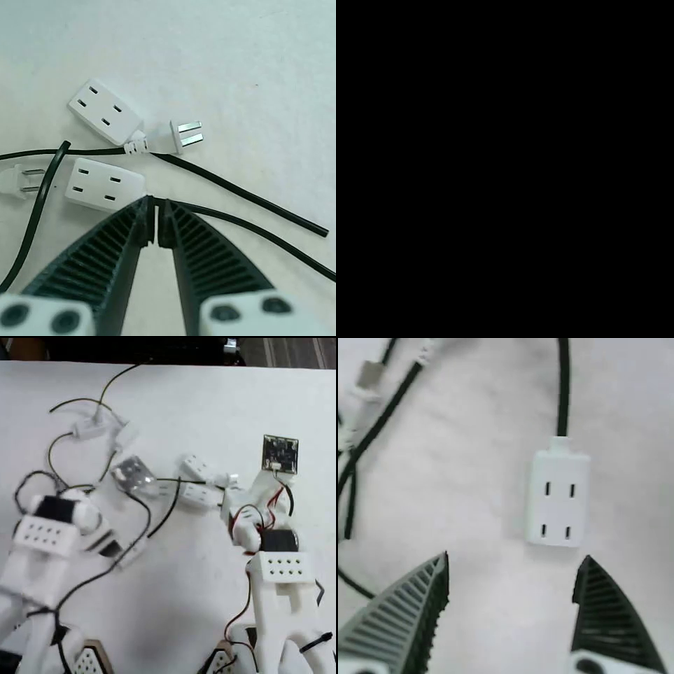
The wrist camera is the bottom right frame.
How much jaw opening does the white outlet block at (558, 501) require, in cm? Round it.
3
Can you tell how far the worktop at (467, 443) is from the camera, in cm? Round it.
18
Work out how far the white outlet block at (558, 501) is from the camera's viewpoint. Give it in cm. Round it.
18
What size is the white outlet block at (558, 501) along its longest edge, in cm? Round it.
6
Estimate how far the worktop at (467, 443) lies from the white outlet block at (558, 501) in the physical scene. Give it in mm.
61
